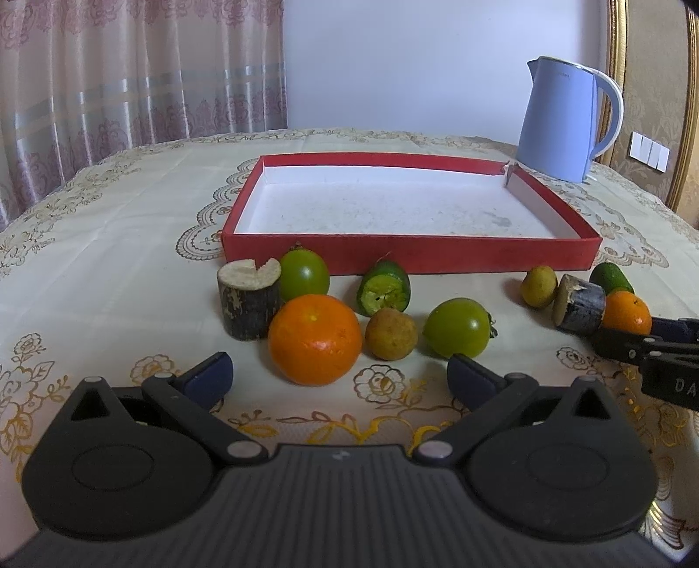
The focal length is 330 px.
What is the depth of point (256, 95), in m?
1.112
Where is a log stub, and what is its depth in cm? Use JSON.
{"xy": [249, 297], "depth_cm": 15.5}
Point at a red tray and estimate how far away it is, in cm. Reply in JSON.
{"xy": [411, 258], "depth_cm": 21.0}
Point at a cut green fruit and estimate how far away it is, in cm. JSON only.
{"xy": [385, 293], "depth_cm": 17.7}
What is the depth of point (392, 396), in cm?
14.1
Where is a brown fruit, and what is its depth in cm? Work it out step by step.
Pixel: (391, 334)
Endpoints: (365, 330), (418, 339)
Apparent span = √((418 - 365)² + (339 - 330)²) = 54 px
True span ≈ 2.6 cm
Distance = focal length × true span / apparent span = 330 × 2.6 / 54 = 15.9 cm
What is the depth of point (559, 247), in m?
0.213
